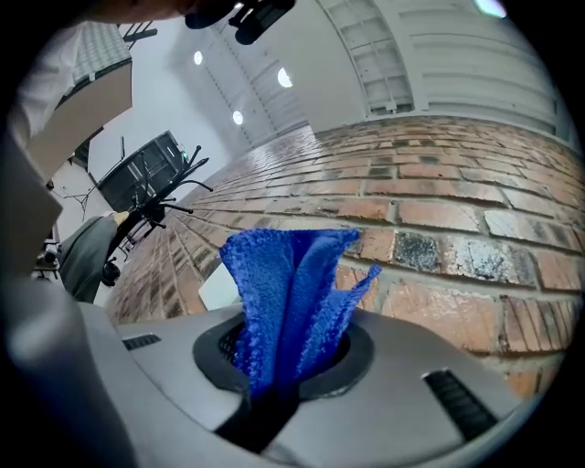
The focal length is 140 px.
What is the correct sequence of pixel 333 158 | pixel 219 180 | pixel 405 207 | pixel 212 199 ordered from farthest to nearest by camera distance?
pixel 219 180
pixel 212 199
pixel 333 158
pixel 405 207

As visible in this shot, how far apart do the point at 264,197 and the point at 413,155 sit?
38.5 cm

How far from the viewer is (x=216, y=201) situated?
63.5 centimetres

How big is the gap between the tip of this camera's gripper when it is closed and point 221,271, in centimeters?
14.8

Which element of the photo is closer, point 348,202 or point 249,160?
point 348,202

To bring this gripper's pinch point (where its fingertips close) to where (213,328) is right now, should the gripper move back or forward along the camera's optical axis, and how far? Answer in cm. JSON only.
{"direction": "back", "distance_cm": 4.9}

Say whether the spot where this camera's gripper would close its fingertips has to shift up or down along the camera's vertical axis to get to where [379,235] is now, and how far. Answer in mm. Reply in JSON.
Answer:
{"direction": "up", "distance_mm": 49}

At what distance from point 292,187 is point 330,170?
105 millimetres

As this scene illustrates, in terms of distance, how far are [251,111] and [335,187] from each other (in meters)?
4.867

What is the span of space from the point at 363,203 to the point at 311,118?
3.380 ft

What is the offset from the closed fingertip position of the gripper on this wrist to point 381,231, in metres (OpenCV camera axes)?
(0.112, -0.053, 0.041)

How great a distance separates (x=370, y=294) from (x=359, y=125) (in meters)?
0.864

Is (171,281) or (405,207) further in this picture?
(171,281)

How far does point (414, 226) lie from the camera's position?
0.130 meters

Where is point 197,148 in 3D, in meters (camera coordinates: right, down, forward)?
(-0.380, -0.332, 0.437)

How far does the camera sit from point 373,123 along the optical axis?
21.46 inches

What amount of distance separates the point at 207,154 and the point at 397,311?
5.206m

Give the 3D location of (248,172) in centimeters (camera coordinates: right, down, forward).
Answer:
(-28.6, -37.8, 81.4)

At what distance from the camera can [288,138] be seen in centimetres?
141.3

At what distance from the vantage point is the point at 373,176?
23.2 centimetres

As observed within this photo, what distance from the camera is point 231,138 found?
3884 mm

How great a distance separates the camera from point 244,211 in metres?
0.367

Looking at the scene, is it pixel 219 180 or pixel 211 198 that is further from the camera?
pixel 219 180

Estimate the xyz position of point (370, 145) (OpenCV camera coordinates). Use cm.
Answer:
(23.3, -26.0, 34.5)

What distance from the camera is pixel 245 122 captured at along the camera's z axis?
360.0 centimetres

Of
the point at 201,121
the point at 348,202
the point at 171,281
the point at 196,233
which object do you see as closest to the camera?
the point at 348,202

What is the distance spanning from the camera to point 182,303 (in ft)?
0.662
